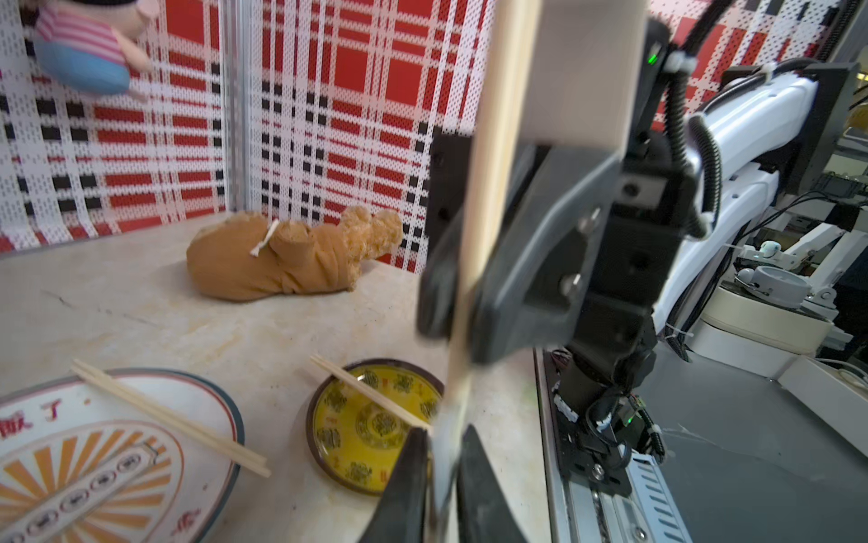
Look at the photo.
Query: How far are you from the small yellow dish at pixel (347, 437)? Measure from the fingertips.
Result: About 23.2 cm
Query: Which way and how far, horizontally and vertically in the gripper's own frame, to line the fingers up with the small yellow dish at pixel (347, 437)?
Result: 8.6 cm to the left, 17.4 cm down
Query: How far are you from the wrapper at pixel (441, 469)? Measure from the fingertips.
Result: About 2.0 cm
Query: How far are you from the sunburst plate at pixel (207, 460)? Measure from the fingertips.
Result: About 24.6 cm
